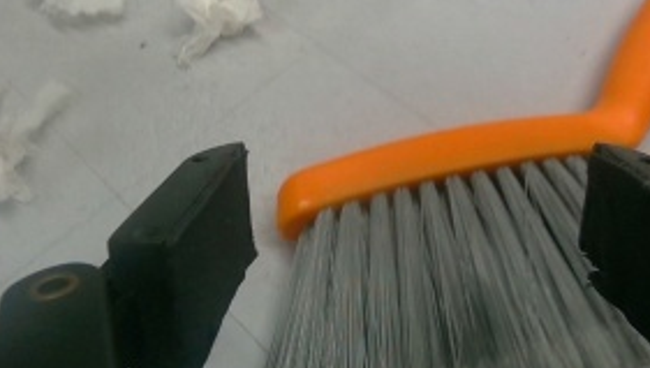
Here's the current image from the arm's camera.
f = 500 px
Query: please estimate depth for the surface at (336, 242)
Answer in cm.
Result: 14.4 cm.
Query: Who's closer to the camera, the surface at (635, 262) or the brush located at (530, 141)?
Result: The surface at (635, 262).
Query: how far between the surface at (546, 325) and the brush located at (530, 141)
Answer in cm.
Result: 5.5 cm.
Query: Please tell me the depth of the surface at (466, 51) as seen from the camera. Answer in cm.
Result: 19.4 cm.
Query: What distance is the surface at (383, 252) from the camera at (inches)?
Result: 5.5 in.
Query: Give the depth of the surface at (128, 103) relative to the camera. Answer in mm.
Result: 188 mm.
